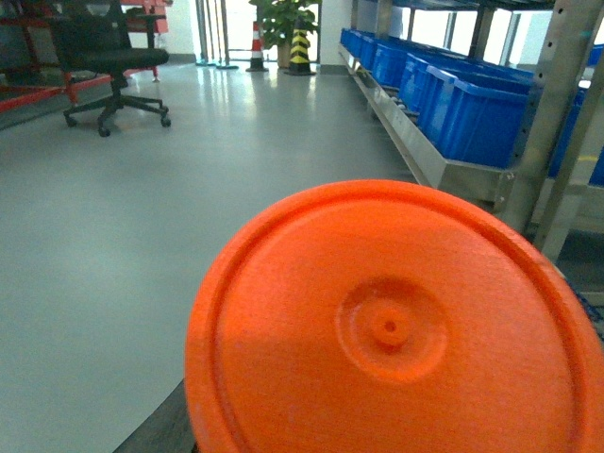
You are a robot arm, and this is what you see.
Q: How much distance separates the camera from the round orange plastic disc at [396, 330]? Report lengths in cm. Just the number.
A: 7.1
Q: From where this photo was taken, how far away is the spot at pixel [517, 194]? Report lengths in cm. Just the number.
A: 78.2
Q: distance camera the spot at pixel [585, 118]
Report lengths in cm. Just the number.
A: 65.6
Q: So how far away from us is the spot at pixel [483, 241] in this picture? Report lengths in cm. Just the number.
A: 7.5
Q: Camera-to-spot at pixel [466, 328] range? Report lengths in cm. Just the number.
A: 7.2
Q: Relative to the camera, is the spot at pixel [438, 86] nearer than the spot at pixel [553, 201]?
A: no
